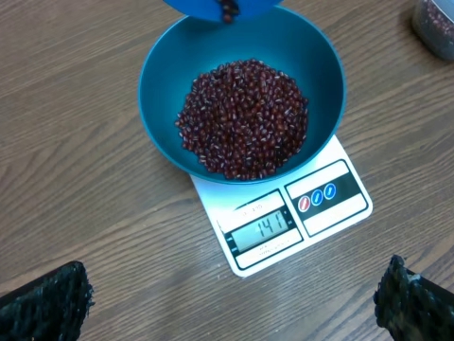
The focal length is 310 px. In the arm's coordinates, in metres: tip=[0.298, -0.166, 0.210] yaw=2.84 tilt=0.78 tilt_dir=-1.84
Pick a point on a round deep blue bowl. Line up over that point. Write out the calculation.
Round deep blue bowl: at (277, 38)
Where the gripper would land: (243, 276)
Error right in the image ≈ 0.032 m
Error up in the image ≈ 0.215 m
Image right, in the arm's axes = (cos(yaw), sin(yaw)) = (cos(2.84), sin(2.84)) = (-0.955, 0.297)
Image up, in the arm's axes = (-sin(yaw), cos(yaw)) = (-0.297, -0.955)
Move = error right · image right + error up · image up = 0.032 · (-0.955, 0.297) + 0.215 · (-0.297, -0.955) = (-0.094, -0.196) m
Goal = tip + move = (0.298, -0.166) + (-0.094, -0.196) = (0.204, -0.362) m
Length of the move = √((-0.094)² + (-0.196)²) = 0.217 m
Lined up to begin with (within 0.02 m)? 0.217 ≥ 0.02, so no
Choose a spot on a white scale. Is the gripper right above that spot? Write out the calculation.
White scale: at (272, 217)
Where the gripper would land: (243, 276)
Error right in the image ≈ 0.028 m
Error up in the image ≈ 0.055 m
Image right, in the arm's axes = (cos(yaw), sin(yaw)) = (cos(2.84), sin(2.84)) = (-0.955, 0.297)
Image up, in the arm's axes = (-sin(yaw), cos(yaw)) = (-0.297, -0.955)
Move = error right · image right + error up · image up = 0.028 · (-0.955, 0.297) + 0.055 · (-0.297, -0.955) = (-0.043, -0.044) m
Goal = tip + move = (0.298, -0.166) + (-0.043, -0.044) = (0.255, -0.210) m
Length of the move = √((-0.043)² + (-0.044)²) = 0.062 m
Lined up (within 0.02 m)? 0.062 ≥ 0.02, so no
